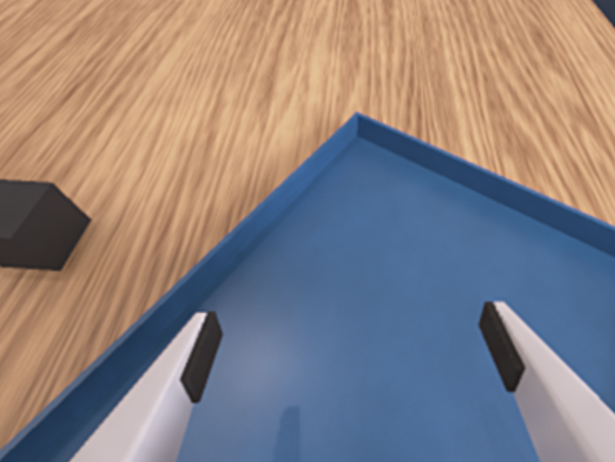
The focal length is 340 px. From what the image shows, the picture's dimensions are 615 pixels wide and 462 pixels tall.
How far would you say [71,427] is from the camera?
0.484 feet

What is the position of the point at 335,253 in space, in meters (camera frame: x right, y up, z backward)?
(0.016, -0.012, -0.179)

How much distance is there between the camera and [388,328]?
15.5 cm

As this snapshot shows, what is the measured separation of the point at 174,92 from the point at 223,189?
113mm

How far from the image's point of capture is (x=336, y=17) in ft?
1.066

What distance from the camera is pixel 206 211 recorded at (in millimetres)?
205

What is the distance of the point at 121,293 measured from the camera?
0.593ft

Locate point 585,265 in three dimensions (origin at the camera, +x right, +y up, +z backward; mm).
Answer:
(147, -18, -162)

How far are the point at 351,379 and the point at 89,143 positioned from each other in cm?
22.9

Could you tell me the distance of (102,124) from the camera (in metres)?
0.255

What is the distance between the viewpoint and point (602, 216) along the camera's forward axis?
179 mm

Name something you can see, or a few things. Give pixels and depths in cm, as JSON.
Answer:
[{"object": "block", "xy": [19, 225], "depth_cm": 16.7}, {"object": "tray", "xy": [393, 360], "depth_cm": 14.7}]

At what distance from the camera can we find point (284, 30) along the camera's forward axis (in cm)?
31.5
